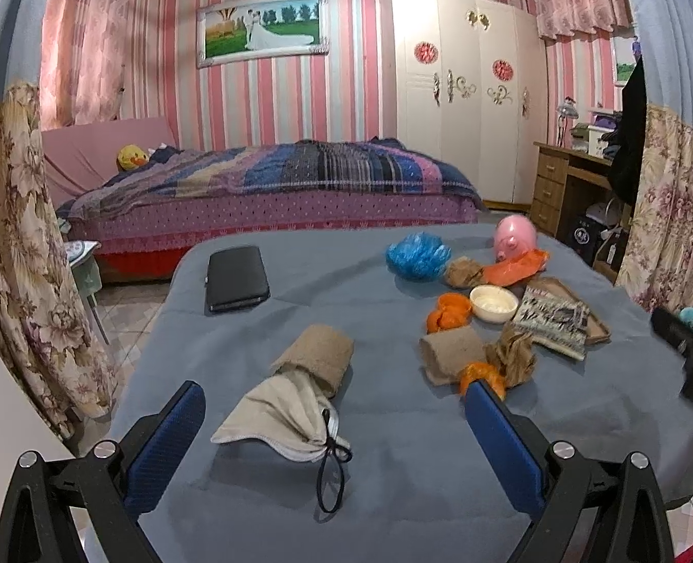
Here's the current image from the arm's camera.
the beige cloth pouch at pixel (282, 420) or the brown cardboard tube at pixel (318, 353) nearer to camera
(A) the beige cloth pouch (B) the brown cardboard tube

A

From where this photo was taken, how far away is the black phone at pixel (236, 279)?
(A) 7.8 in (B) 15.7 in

B

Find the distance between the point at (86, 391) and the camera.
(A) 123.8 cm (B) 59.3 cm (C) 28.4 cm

B

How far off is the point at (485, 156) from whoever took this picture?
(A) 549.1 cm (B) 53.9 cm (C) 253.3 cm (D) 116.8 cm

C

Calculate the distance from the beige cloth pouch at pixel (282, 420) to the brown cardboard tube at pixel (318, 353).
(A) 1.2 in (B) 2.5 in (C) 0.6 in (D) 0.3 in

B

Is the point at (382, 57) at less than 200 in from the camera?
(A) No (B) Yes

B

